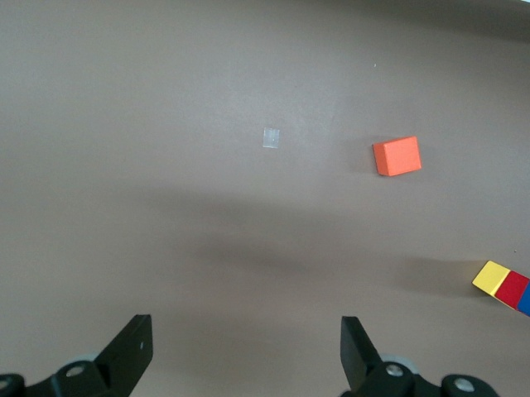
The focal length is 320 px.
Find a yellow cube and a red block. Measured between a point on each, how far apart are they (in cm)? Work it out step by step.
Yellow cube: at (490, 277), depth ~ 52.0 cm
Red block: at (510, 291), depth ~ 48.1 cm
Offset across the image ~ 1.3 cm
Depth offset = 52.0 - 48.1 = 3.9 cm
Total distance = sqrt(offset across the image**2 + depth offset**2) = sqrt(1.3**2 + 3.9**2) = 4.1 cm
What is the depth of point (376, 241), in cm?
53.5
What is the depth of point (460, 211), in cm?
52.8
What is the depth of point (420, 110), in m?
0.50
